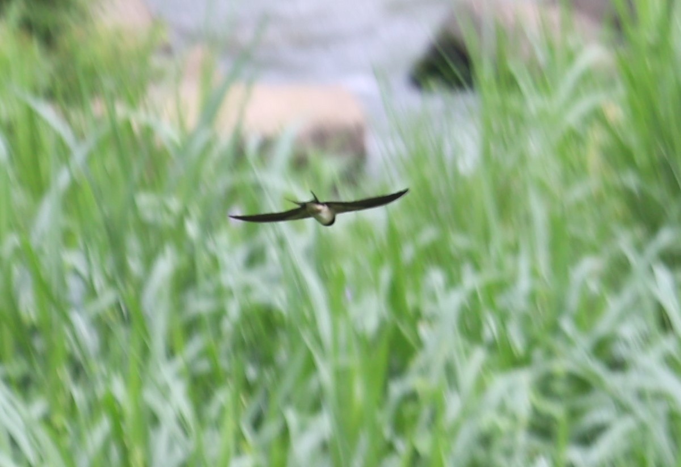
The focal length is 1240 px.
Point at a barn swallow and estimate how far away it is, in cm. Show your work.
Pixel: (322, 210)
Endpoints: (232, 218), (408, 190)
Size in pixels = √((408 − 232)² + (218 − 190)²) = 178 px
Actual size ≈ 30.0 cm
Depth = focal length × actual size ÷ size in pixels = 1240 × 30.0 ÷ 178 = 209.0 cm
